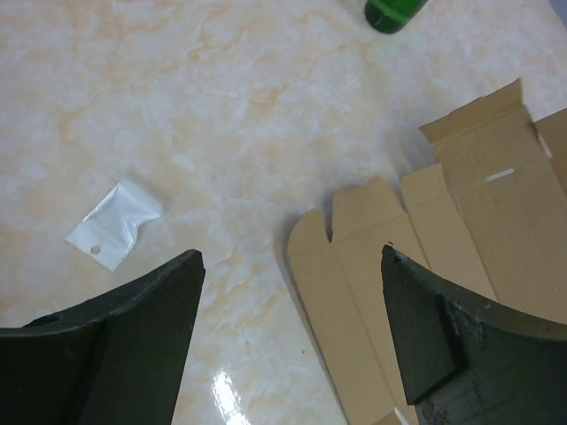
Q1. Locate the small white packet relative to the gripper fingertips. Express the answer as x, y, z in m on the camera axes x right, y down, z forward.
A1. (-0.164, 0.000, 0.156)

